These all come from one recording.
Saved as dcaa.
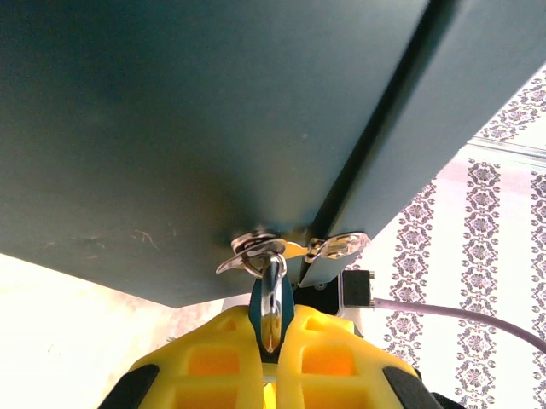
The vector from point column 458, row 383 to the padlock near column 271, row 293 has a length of twenty-eight inches.
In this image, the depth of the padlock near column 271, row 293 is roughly three inches.
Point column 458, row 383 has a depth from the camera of twenty-four inches.
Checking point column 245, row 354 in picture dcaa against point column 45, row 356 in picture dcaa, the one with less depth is point column 245, row 354 in picture dcaa.
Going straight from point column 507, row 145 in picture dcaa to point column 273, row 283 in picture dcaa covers thirty-three inches.
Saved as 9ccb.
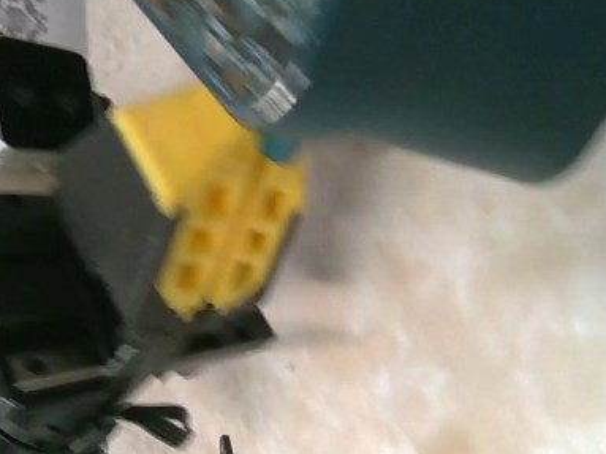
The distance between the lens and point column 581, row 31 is four inches.
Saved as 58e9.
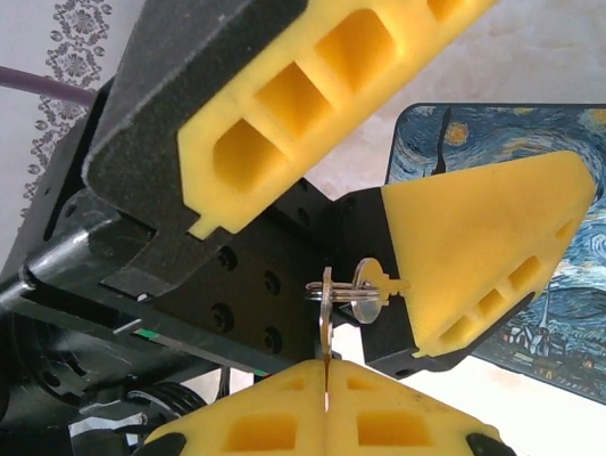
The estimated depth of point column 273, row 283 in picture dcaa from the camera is three inches.
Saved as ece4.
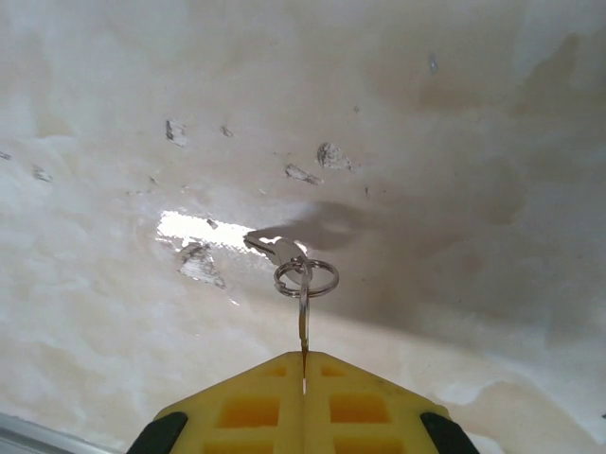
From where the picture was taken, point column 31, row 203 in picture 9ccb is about seven inches away.
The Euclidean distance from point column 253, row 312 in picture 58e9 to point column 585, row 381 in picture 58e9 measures seven inches.
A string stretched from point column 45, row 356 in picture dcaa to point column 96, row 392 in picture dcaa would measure three inches.
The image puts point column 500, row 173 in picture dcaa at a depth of twenty-nine inches.
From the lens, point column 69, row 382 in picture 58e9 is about five inches away.
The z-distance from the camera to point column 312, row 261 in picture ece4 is four inches.
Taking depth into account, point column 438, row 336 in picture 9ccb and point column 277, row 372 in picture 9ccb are five inches apart.
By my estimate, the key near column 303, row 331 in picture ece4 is five inches from the camera.
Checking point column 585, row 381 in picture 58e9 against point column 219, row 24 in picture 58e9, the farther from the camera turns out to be point column 585, row 381 in picture 58e9.
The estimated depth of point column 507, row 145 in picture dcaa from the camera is twenty-nine inches.
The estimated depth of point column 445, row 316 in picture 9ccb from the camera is eight inches.
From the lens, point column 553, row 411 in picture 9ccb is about six inches away.
